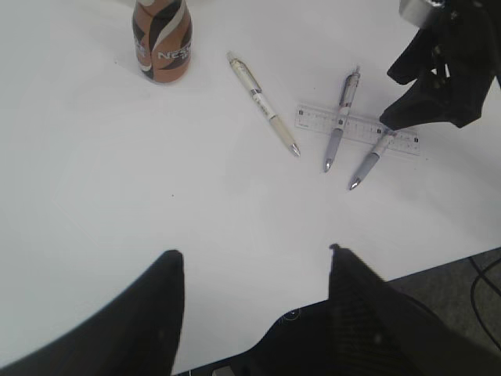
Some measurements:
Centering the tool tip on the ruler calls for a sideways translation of 13.1 cm to the right.
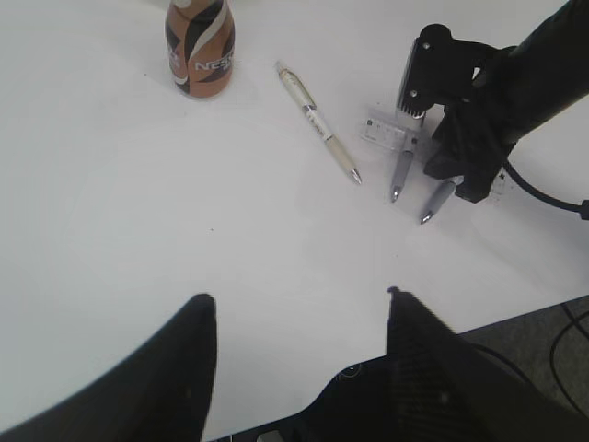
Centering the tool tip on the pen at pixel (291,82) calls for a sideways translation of 0.9 cm to the left.
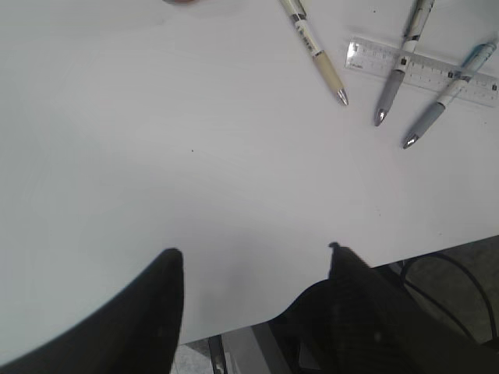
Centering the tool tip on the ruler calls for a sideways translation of 11.1 cm to the right.
